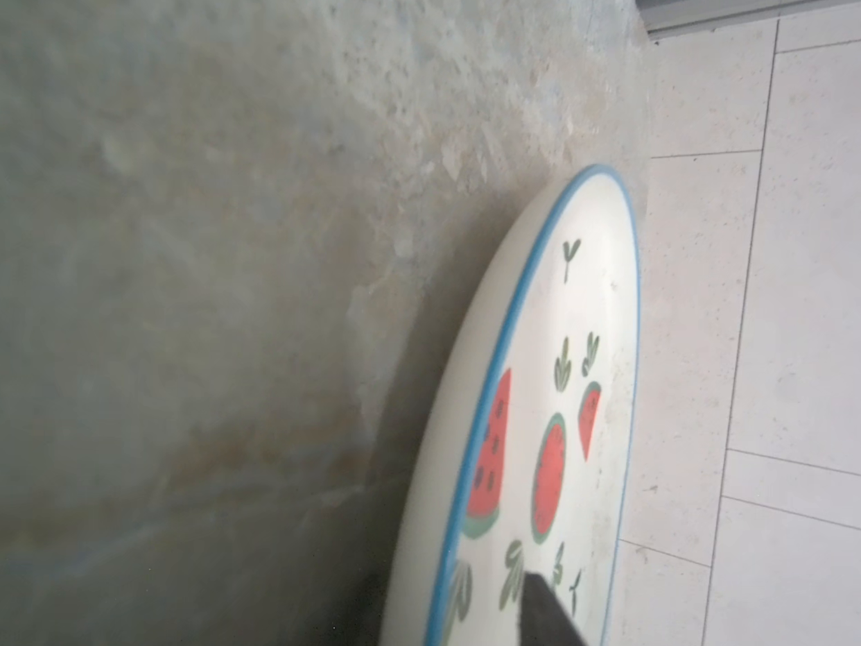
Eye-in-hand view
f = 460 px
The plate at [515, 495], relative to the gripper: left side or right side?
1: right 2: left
1
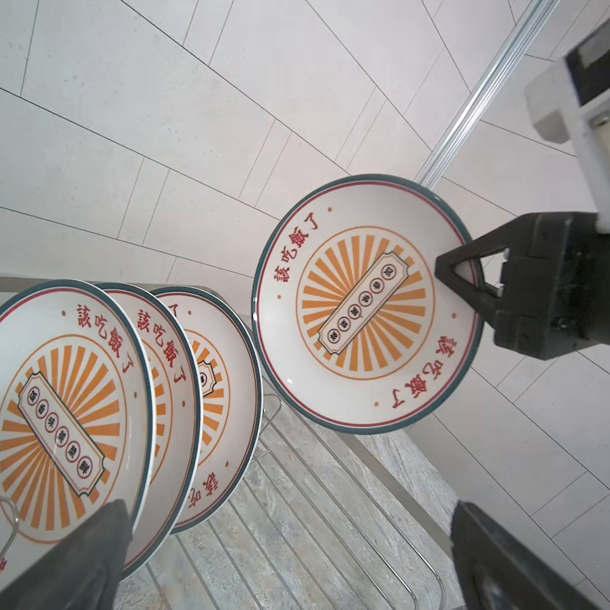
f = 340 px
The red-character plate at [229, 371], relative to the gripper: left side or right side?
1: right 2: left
2
